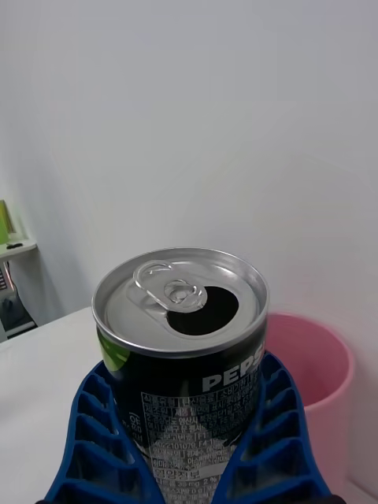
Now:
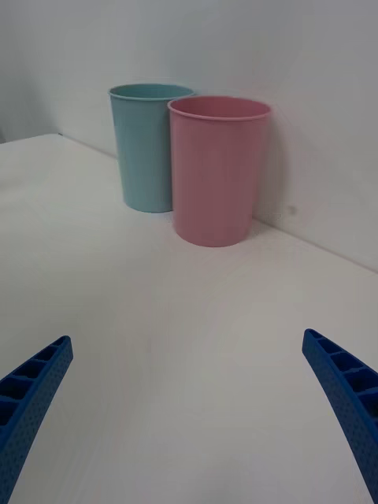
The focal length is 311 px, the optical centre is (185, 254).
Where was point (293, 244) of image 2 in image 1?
out of view
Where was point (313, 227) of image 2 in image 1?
out of view
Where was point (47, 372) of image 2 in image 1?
on the gripper
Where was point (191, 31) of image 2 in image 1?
[220, 232]
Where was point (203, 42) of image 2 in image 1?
[237, 246]
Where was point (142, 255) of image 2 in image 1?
out of view
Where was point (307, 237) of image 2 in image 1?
out of view
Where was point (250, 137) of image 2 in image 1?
[329, 429]
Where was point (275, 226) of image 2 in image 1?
out of view
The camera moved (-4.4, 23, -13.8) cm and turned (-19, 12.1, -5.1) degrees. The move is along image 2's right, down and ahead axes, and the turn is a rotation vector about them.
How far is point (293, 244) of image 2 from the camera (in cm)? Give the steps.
Match in image 1: out of view, so can't triangulate
Depth ~ 56.7 cm
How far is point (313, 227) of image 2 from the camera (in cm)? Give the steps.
Match in image 1: out of view, so can't triangulate
Depth ~ 55.6 cm
